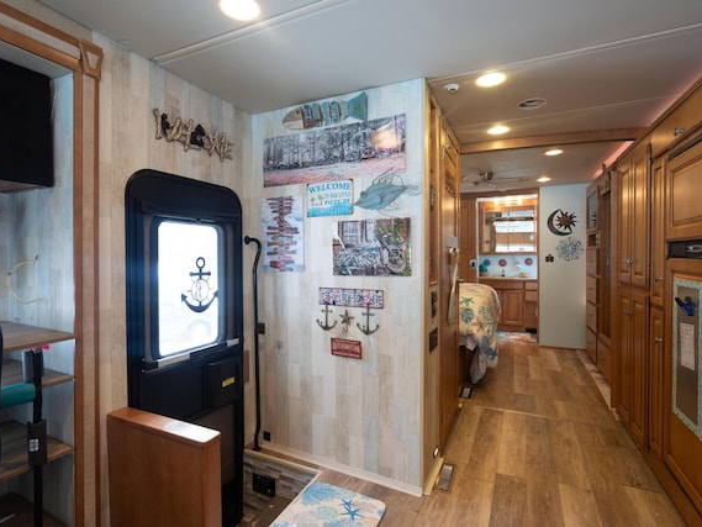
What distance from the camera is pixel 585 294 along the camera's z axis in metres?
5.44

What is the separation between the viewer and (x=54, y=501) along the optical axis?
1629mm

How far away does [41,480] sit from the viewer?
4.70 feet

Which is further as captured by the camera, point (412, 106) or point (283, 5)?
point (412, 106)

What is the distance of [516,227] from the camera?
23.9 ft

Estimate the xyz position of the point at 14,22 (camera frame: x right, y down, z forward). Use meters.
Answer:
(-1.28, -0.91, 1.35)

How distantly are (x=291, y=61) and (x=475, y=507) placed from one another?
8.69 ft

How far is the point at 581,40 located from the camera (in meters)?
1.78

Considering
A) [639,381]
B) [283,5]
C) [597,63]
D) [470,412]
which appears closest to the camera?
[283,5]

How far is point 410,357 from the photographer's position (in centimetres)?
219

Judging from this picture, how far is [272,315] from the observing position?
2605 mm

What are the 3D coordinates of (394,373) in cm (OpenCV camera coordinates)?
(26, 66, 223)

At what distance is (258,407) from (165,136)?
189 cm

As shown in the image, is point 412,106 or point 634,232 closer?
point 412,106

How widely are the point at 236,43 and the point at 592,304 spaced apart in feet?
16.5

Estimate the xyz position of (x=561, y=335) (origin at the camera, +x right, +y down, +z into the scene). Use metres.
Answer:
(3.14, 1.07, 5.58)

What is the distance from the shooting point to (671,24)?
1672mm

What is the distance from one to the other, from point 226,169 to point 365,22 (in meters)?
1.26

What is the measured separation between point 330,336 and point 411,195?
103 centimetres

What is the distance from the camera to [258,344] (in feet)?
8.69

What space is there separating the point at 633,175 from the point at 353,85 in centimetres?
219

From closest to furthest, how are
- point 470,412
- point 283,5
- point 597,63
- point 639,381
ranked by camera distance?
point 283,5 → point 597,63 → point 639,381 → point 470,412

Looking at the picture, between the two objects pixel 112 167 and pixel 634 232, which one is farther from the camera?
pixel 634 232
